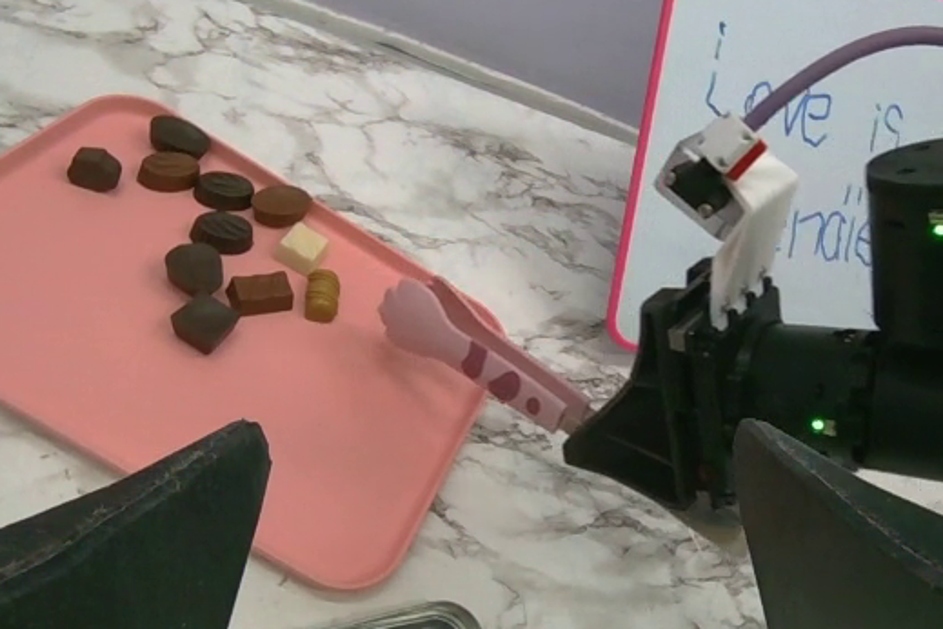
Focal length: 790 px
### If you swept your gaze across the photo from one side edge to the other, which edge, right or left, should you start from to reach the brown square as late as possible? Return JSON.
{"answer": "right"}

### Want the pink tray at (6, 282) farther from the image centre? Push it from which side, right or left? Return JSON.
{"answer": "right"}

